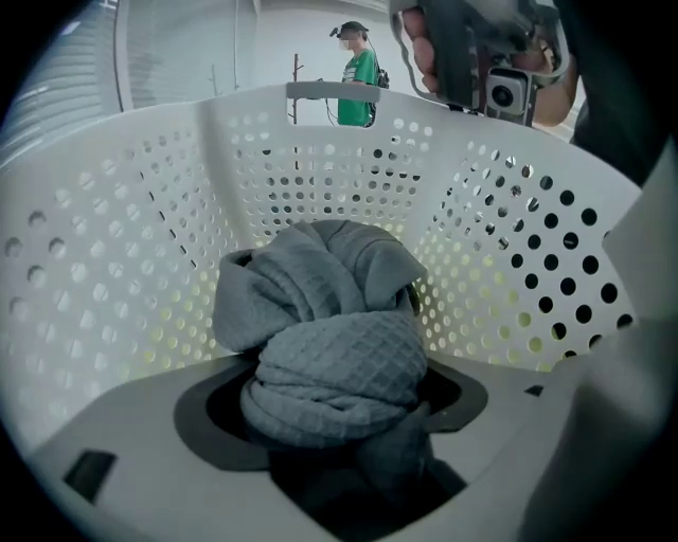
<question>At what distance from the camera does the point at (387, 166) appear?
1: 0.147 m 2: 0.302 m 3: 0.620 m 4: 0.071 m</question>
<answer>1</answer>
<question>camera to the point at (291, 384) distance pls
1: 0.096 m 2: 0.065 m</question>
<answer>2</answer>
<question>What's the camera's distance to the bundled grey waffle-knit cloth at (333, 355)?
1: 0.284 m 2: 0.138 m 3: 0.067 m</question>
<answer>3</answer>
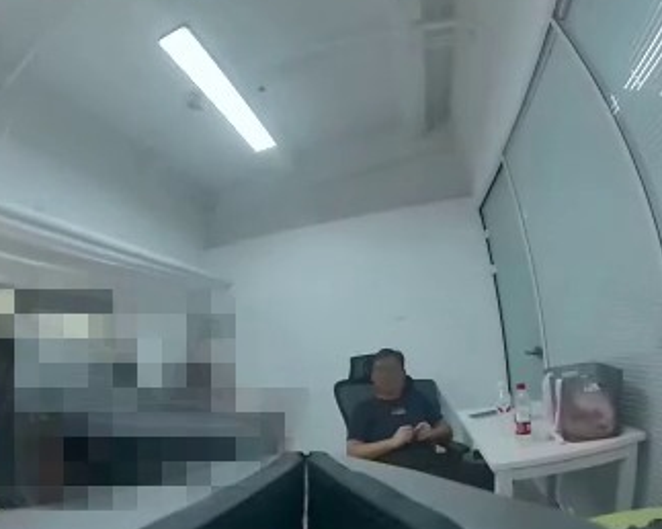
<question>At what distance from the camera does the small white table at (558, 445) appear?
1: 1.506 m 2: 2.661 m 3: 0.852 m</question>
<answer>3</answer>
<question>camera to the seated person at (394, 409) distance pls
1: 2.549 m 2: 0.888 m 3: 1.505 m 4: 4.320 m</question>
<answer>3</answer>
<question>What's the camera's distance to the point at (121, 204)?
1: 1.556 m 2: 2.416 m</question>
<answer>2</answer>
